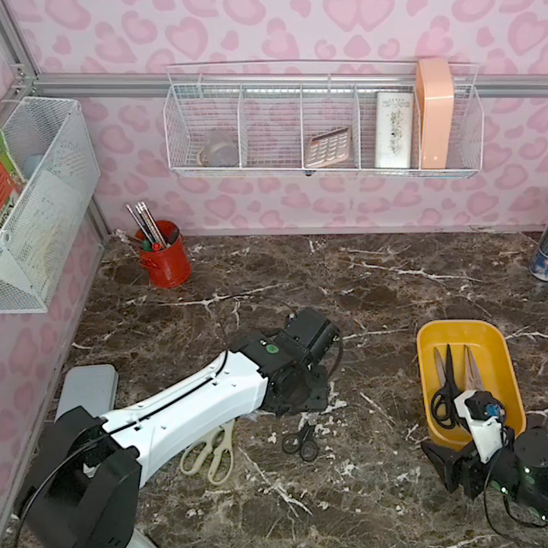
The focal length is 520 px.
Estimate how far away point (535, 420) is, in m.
0.932
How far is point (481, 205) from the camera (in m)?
1.223
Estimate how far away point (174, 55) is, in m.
0.952
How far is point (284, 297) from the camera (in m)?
1.115
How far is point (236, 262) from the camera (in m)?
1.180
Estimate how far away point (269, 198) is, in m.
1.206
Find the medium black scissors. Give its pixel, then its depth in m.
(301, 442), 0.905 m
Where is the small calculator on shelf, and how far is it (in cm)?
(331, 147), 95.7 cm
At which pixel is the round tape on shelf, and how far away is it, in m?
(216, 154), 0.952 m
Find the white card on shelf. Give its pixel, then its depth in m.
(393, 127), 0.944 m
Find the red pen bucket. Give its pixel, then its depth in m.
(170, 267), 1.152 m
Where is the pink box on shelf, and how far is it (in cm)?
(434, 82), 82.9 cm
